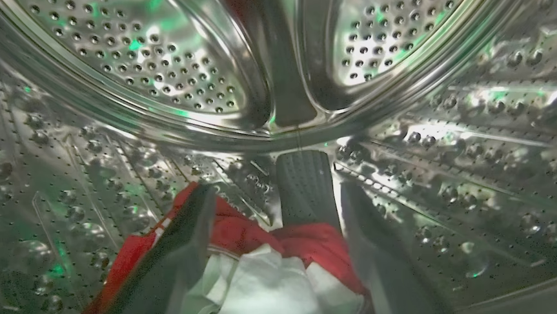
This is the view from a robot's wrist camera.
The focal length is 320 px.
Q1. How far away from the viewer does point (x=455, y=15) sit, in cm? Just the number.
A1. 30.3

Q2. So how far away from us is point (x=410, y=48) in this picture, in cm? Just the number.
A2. 31.5

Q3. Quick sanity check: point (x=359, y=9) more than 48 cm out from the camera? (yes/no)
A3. No.

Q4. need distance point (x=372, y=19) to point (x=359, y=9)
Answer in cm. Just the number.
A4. 1.6

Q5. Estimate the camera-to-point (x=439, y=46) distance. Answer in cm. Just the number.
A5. 31.6

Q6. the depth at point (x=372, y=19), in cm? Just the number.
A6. 31.0

